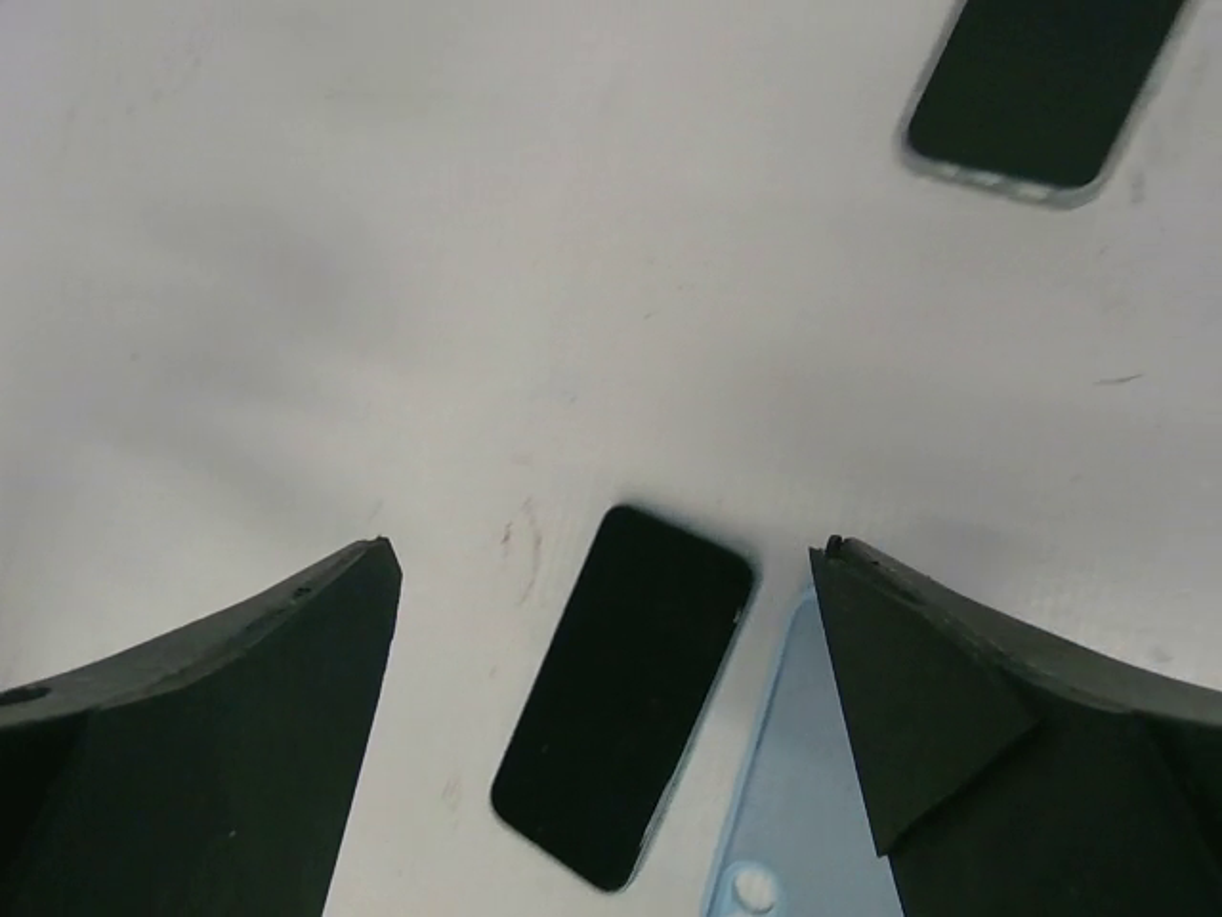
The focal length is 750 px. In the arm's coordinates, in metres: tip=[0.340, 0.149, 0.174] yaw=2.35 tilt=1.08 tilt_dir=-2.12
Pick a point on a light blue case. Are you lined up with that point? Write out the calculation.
Light blue case: at (795, 854)
Going straight down, the gripper lands at: (771, 563)
Error right in the picture ≈ 0.007 m
Error up in the picture ≈ -0.101 m
Picture right, in the arm's axes = (cos(yaw), sin(yaw)) = (cos(2.35), sin(2.35)) = (-0.703, 0.711)
Picture up, in the arm's axes = (-sin(yaw), cos(yaw)) = (-0.711, -0.703)
Move = error right × picture right + error up × picture up = 0.007 × (-0.703, 0.711) + (-0.101) × (-0.711, -0.703) = (0.067, 0.076) m
Goal = tip + move = (0.340, 0.149) + (0.067, 0.076) = (0.407, 0.225) m
Distance to move = √(0.067² + 0.076²) = 0.101 m
Lined up (within 0.02 m)? 0.101 ≥ 0.02, so no
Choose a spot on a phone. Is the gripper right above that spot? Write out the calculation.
Phone: at (646, 629)
Going straight down, the gripper lands at: (771, 563)
Error right in the picture ≈ -0.048 m
Error up in the picture ≈ -0.024 m
Picture right, in the arm's axes = (cos(yaw), sin(yaw)) = (cos(2.35), sin(2.35)) = (-0.703, 0.711)
Picture up, in the arm's axes = (-sin(yaw), cos(yaw)) = (-0.711, -0.703)
Move = error right × picture right + error up × picture up = -0.048 × (-0.703, 0.711) + (-0.024) × (-0.711, -0.703) = (0.051, -0.017) m
Goal = tip + move = (0.340, 0.149) + (0.051, -0.017) = (0.391, 0.132) m
Distance to move = √(0.051² + (-0.017)²) = 0.054 m
Lined up (within 0.02 m)? 0.054 ≥ 0.02, so no
